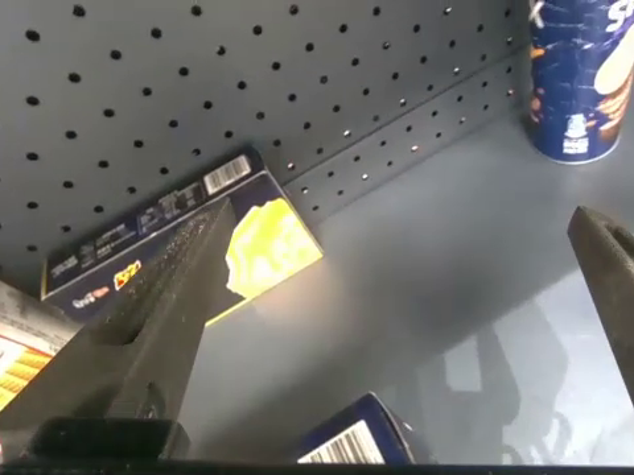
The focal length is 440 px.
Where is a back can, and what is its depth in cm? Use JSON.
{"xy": [584, 79], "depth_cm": 28.0}
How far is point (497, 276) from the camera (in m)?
0.308
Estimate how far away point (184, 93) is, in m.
0.262
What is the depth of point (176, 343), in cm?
8.7
